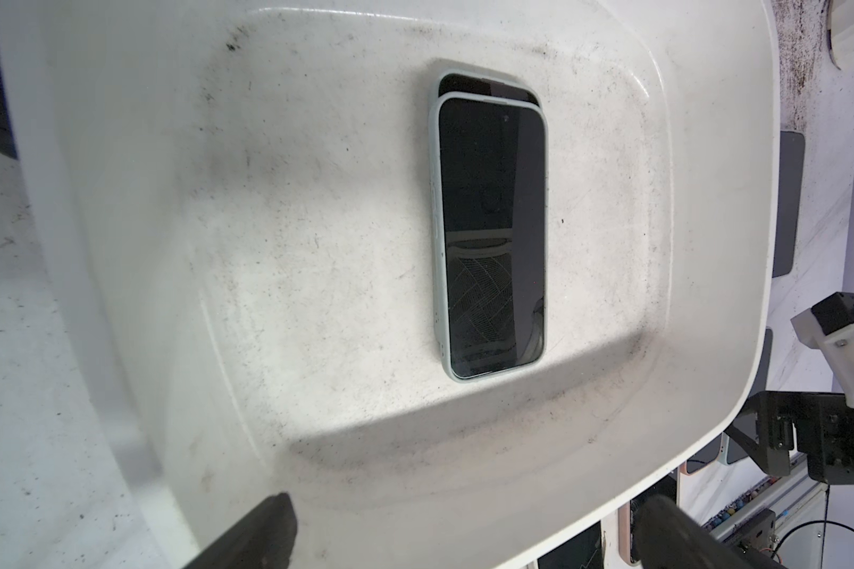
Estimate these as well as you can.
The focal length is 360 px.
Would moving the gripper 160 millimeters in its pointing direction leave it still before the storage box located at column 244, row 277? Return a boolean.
false
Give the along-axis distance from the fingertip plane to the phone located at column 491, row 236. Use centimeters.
The phone located at column 491, row 236: 15.1 centimeters.
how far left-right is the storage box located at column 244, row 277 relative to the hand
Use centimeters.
11.0 centimeters left, more or less.
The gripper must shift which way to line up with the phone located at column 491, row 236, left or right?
Right, as far as I can tell.
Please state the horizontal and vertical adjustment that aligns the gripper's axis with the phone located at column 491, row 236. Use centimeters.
You'd move 1.2 centimeters right and 3.0 centimeters up.
